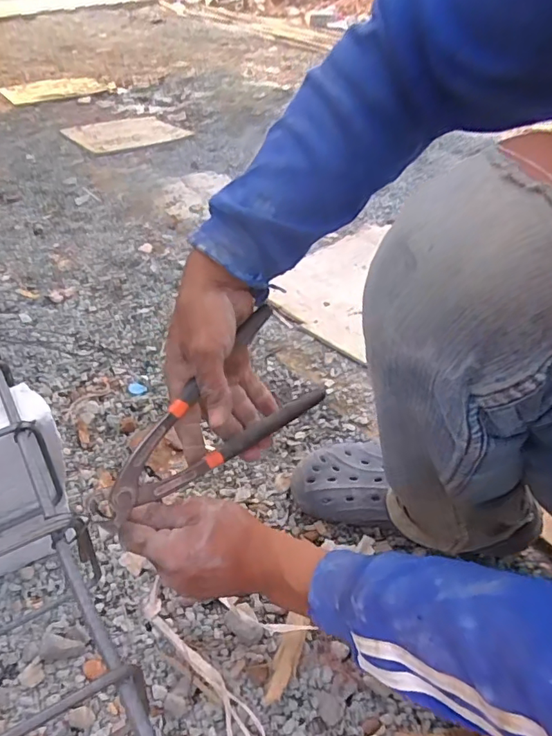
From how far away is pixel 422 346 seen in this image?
271 millimetres

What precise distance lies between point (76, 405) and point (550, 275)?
68.3 centimetres

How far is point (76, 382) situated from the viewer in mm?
807

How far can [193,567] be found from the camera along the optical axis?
34.7cm

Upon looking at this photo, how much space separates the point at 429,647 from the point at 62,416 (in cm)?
62.1

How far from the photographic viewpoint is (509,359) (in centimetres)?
24.6

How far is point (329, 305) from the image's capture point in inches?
40.21

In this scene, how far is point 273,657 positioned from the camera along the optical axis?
18.35 inches

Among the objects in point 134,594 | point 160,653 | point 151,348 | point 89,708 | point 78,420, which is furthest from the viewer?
point 151,348

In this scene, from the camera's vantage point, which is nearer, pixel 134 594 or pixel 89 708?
pixel 89 708

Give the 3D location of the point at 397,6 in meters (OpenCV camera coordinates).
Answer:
(0.066, -0.210, 0.343)

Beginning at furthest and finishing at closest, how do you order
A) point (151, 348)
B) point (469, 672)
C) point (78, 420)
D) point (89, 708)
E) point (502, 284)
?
point (151, 348) → point (78, 420) → point (89, 708) → point (469, 672) → point (502, 284)

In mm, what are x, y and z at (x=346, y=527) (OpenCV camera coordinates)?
(80, 198, 607)

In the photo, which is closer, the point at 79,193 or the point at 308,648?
the point at 308,648

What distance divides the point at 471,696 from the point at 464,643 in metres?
0.03

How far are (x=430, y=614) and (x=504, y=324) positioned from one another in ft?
0.54

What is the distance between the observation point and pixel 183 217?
138.9cm

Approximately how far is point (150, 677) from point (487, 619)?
33.9cm

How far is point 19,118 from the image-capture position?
2.16 meters

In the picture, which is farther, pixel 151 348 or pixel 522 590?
pixel 151 348

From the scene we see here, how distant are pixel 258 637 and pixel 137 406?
0.41 meters

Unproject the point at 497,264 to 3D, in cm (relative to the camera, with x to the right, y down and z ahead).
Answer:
(8.8, -4.0, 23.1)

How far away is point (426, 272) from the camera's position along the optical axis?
0.25m
